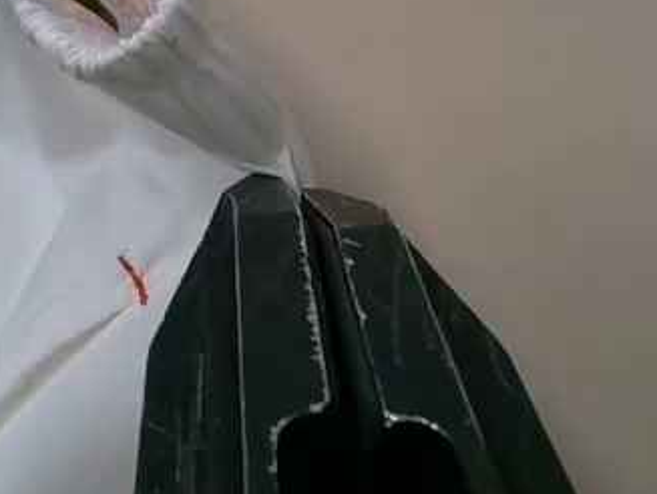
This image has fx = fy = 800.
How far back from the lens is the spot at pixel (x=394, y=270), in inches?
2.9 in
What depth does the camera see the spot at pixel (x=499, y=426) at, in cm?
6.4 cm
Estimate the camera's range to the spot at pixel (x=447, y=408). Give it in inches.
2.5 in
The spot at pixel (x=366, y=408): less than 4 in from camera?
yes
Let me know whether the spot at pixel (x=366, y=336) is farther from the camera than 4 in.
no
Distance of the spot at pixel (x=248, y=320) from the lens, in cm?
6.6 cm
